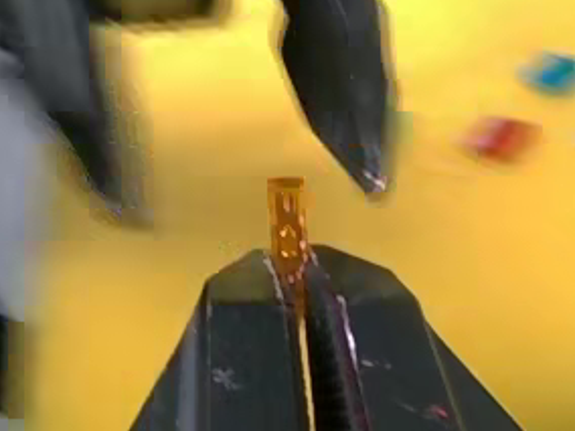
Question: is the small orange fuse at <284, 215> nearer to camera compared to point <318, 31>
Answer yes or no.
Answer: Yes.

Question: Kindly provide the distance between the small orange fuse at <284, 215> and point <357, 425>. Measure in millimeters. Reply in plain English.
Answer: approx 40 millimeters

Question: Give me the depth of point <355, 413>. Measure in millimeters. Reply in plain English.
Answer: 67 millimeters.

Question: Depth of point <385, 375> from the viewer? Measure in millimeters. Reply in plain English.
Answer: Around 69 millimeters.

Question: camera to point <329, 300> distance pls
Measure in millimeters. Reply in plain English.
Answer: Roughly 79 millimeters from the viewpoint.

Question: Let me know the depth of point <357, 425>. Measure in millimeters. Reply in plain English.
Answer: Around 66 millimeters.

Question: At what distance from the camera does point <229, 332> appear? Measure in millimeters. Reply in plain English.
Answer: About 71 millimeters.

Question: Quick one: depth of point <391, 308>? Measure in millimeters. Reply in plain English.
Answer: Approximately 77 millimeters.

